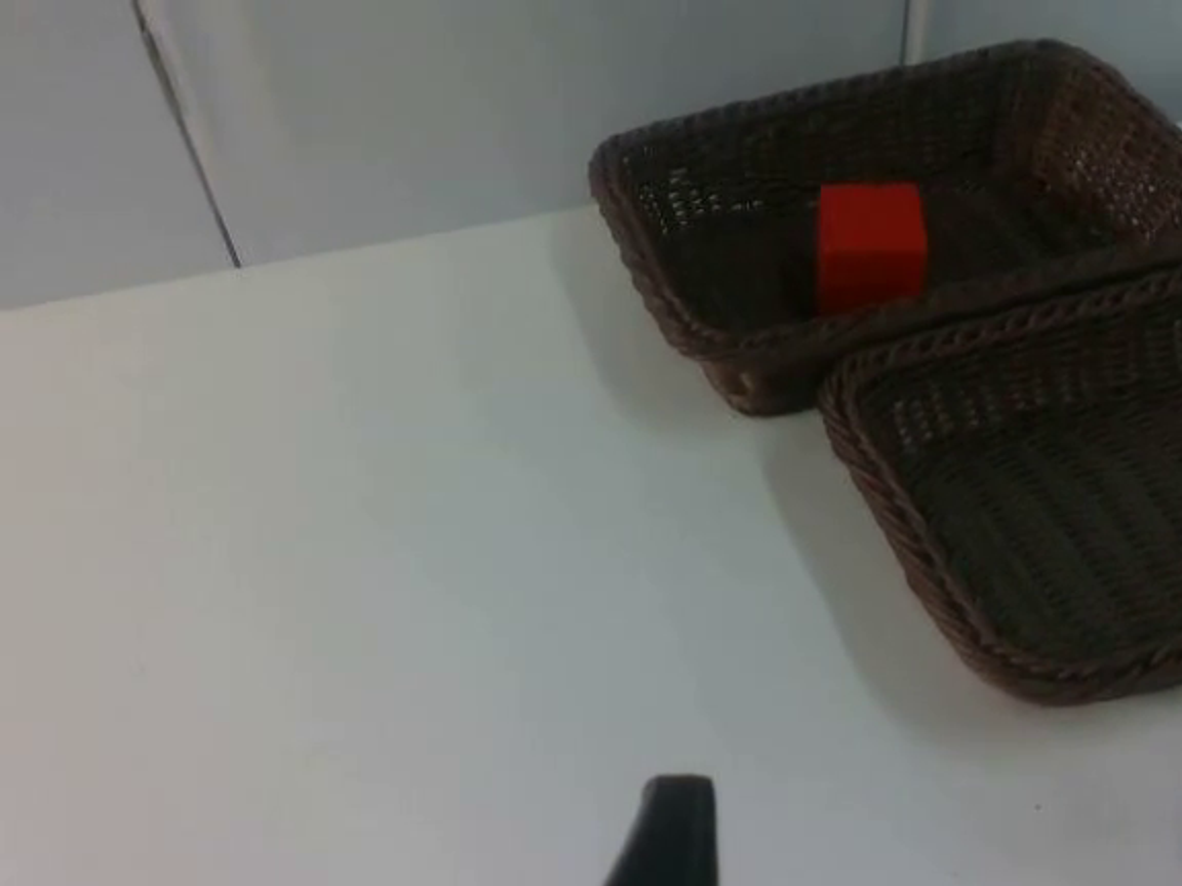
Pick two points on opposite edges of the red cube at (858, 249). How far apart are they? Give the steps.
Real size ≈ 5.1 cm
Edges: (817, 249), (926, 249)
Size in pixels = 926 - 817 = 109 px
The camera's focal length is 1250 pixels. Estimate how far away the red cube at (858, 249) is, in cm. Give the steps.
Depth = focal length × real size / size in pixels = 1250 × 5.1 / 109 = 58.5 cm
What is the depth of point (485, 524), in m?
0.589
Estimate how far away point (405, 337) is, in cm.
68.0
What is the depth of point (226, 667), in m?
0.542
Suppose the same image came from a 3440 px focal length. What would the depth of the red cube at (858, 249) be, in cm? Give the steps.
Depth = focal length × real size / size in pixels = 3440 × 5.1 / 109 = 161.0 cm
